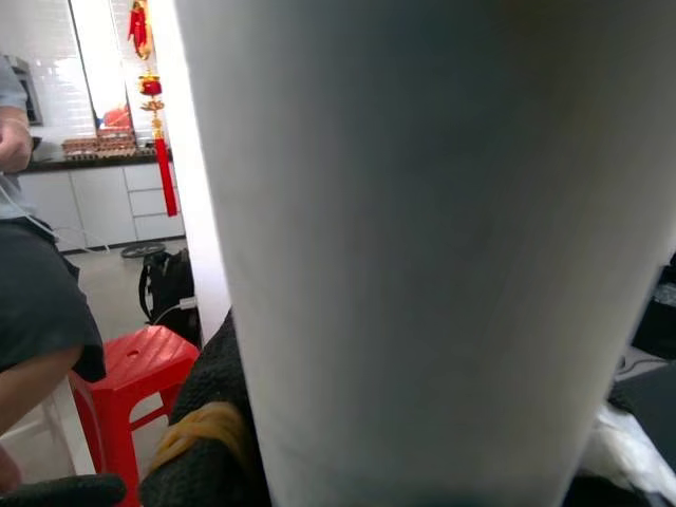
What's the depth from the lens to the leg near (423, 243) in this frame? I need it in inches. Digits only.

2.1

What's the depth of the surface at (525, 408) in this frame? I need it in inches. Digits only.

2.4

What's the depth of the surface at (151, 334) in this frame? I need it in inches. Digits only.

42.7

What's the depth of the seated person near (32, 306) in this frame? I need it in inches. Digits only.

25.5

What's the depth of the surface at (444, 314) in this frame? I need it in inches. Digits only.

2.2

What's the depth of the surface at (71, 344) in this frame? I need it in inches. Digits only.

26.2

